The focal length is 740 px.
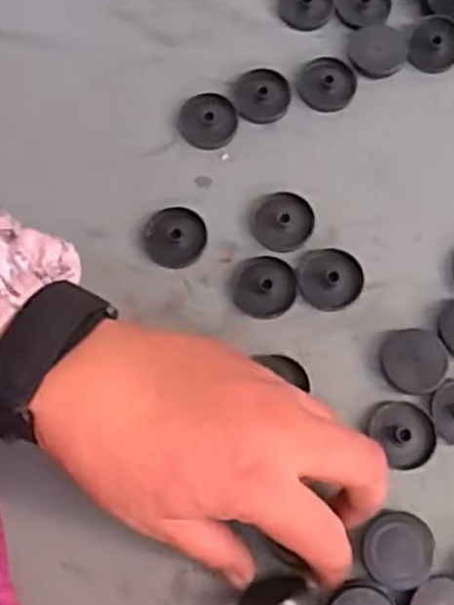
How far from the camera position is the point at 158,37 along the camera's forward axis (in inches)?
17.13

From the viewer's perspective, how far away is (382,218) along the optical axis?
1.306 feet

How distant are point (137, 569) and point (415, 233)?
0.723 feet

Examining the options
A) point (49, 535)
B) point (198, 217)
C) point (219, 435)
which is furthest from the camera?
point (198, 217)

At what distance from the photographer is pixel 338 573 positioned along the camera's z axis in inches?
12.24

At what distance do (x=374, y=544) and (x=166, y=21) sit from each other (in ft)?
1.02

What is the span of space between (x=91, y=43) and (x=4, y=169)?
9.4cm

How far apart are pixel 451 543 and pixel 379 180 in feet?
0.63

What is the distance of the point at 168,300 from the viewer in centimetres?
38.8

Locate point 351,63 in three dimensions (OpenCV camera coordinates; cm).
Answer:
(7.2, -13.8, 42.3)

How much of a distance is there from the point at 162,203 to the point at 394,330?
0.14m

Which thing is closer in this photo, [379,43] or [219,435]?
[219,435]

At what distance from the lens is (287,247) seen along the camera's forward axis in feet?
1.29

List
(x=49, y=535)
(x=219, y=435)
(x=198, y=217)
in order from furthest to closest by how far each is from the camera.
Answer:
(x=198, y=217) > (x=49, y=535) > (x=219, y=435)

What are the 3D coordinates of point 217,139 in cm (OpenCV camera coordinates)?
(-0.5, -9.1, 41.2)

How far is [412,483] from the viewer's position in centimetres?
35.7

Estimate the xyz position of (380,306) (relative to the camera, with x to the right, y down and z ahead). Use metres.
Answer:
(0.081, 0.002, 0.385)

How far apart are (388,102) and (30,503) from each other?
0.939 feet

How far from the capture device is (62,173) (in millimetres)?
411

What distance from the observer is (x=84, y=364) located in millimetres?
289

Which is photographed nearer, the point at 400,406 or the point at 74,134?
the point at 400,406

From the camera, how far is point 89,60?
0.43 meters
